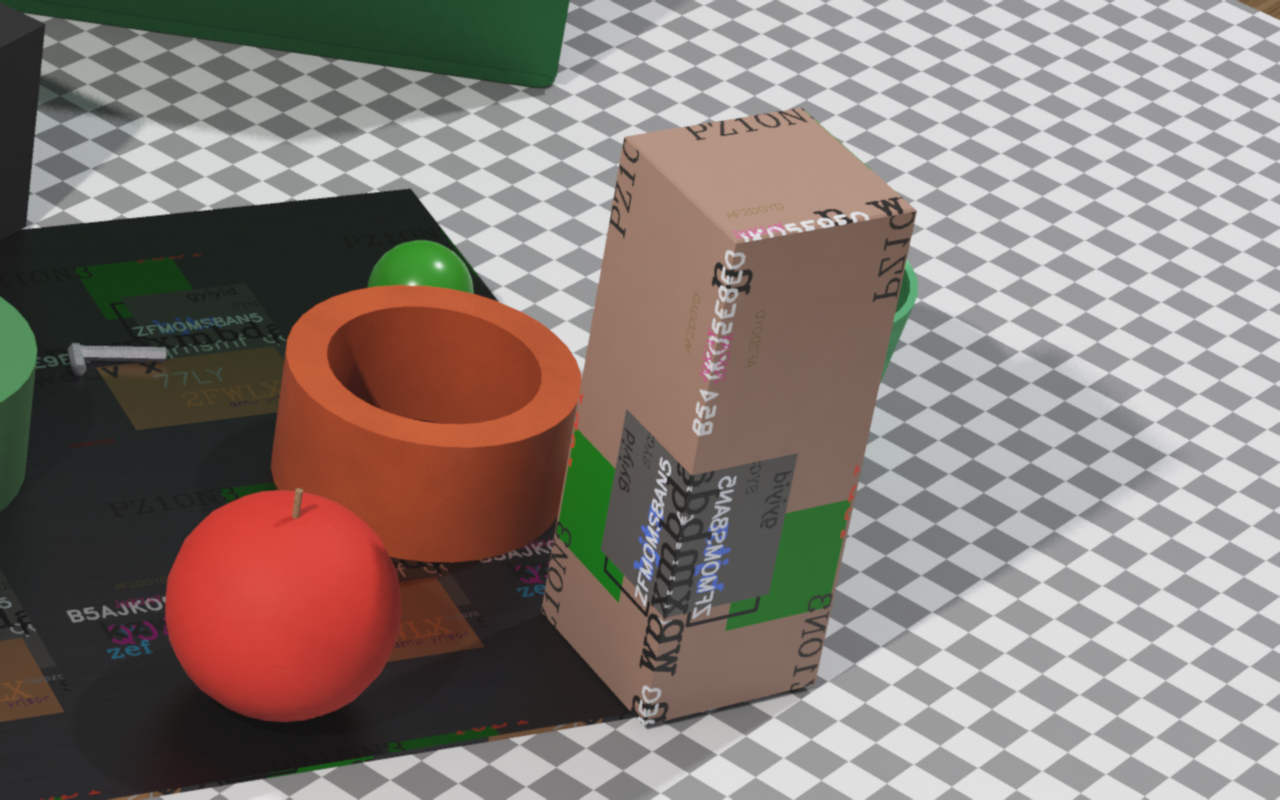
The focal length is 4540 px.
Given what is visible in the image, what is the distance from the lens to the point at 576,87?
6.173 ft

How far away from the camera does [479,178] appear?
71.08 inches

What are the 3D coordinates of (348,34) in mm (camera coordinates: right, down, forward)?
(-119, -150, 1860)

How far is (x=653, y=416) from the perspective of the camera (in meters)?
1.469

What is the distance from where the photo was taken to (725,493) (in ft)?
4.817

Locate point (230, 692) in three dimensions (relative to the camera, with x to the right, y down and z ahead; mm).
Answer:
(-131, 94, 1452)

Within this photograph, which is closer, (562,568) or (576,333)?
(562,568)

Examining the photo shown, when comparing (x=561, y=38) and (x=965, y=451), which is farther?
(x=561, y=38)

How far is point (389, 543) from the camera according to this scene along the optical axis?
156.7cm

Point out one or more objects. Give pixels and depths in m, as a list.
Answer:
- hex key (112, 355): 1.645 m
- box (724, 410): 1.447 m

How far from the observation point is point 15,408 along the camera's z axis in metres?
1.538

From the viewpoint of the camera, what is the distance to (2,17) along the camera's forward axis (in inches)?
65.64

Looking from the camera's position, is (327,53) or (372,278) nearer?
(372,278)

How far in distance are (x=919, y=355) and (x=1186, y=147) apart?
234 millimetres

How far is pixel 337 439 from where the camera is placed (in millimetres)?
1556

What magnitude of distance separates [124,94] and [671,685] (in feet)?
1.439

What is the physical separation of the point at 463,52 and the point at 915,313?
23.0 centimetres
